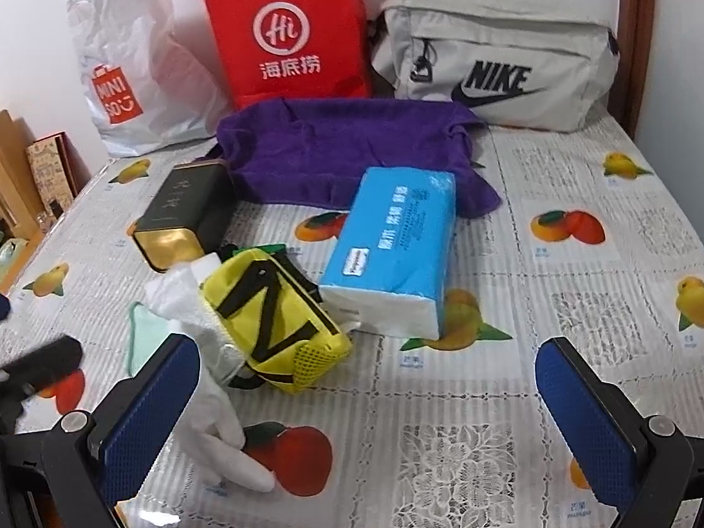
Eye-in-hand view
What gripper opening do I need for the blue tissue pack, in millimeters?
Answer:
88 millimetres
Need to know the nearer one: the blue tissue pack or the Nike bag near (x=518, y=64).
Answer:
the blue tissue pack
